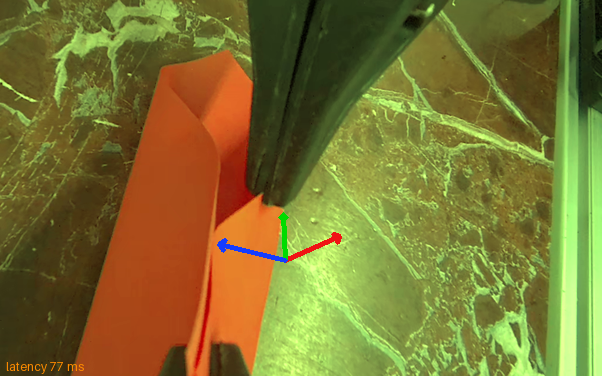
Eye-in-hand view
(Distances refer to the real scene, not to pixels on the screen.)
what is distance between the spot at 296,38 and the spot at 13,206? 5.2 inches
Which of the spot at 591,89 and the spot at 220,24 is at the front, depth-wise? The spot at 220,24
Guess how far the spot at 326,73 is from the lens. 3.7 inches
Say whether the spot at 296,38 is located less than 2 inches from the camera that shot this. No
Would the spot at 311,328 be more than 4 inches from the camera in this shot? Yes
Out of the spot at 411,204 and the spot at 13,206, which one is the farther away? The spot at 411,204
